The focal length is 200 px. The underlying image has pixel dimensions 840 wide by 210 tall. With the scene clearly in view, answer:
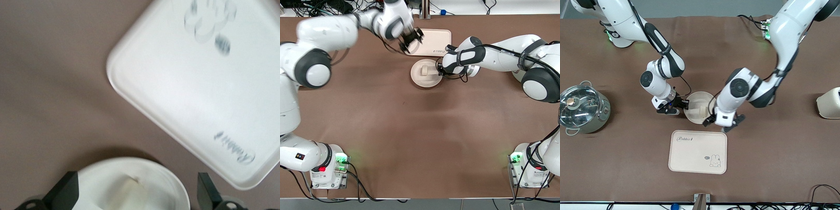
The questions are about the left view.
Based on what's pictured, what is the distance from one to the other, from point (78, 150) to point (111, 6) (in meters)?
0.18

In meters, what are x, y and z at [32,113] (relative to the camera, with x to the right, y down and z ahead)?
(-0.129, 0.011, 0.248)

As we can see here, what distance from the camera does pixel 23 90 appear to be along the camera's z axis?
0.790ft

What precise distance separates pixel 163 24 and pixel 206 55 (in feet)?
0.22

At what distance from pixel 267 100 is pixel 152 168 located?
0.644 ft

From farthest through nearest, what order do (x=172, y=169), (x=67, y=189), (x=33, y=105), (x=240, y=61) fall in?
(x=172, y=169), (x=240, y=61), (x=33, y=105), (x=67, y=189)

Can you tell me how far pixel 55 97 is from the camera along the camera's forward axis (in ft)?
0.81

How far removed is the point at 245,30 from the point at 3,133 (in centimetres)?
33.0

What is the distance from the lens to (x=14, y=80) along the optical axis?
0.24m

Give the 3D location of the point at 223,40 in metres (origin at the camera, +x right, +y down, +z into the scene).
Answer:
(0.109, -0.084, 0.258)

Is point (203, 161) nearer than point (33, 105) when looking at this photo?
No

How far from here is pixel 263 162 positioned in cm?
31.4

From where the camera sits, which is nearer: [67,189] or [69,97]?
[67,189]

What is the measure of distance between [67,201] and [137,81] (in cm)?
15.6

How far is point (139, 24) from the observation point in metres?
0.24

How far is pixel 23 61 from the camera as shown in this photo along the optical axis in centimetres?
23.4

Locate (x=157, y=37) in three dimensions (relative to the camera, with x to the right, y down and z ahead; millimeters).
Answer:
(22, -82, 244)

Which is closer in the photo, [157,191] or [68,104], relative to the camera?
[68,104]

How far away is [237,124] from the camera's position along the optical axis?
0.29 m

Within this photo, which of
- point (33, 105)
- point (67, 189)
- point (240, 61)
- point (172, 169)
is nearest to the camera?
point (67, 189)

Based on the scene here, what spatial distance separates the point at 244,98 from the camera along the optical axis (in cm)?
28.3

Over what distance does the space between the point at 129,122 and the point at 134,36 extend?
108 millimetres

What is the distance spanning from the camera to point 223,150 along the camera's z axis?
29.7cm
